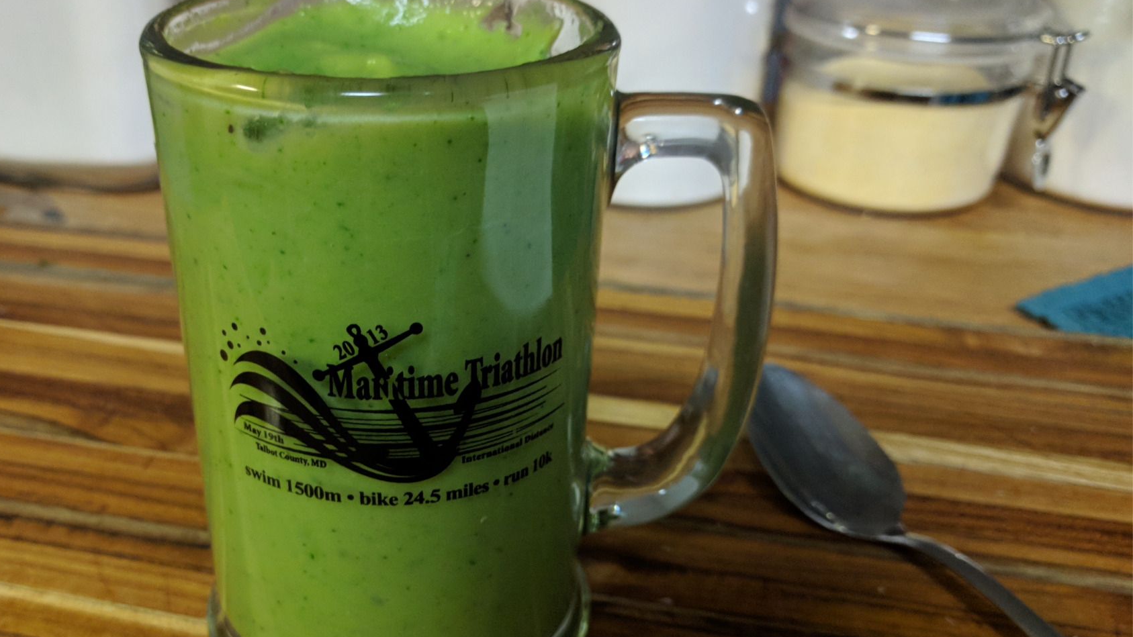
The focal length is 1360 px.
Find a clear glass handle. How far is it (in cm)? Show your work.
Pixel: (734, 304)
Opposite edges: (669, 511), (730, 97)
Apparent size = sqrt((730 - 669)**2 + (511 - 97)**2) = 418 px
Actual size ~ 8.6 cm
Distance = focal length * actual size / apparent size = 1360 * 8.6 / 418 = 28.0 cm
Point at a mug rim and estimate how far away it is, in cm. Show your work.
Pixel: (579, 51)
Opposite edges: (141, 35), (612, 27)
Apparent size = sqrt((612 - 141)**2 + (35 - 27)**2) = 471 px
Actual size ~ 8.0 cm
Distance = focal length * actual size / apparent size = 1360 * 8.0 / 471 = 23.1 cm
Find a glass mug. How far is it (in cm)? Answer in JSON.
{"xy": [422, 357], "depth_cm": 22.8}
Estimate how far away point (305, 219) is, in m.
0.221
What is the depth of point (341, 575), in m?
0.252
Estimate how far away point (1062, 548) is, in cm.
32.8
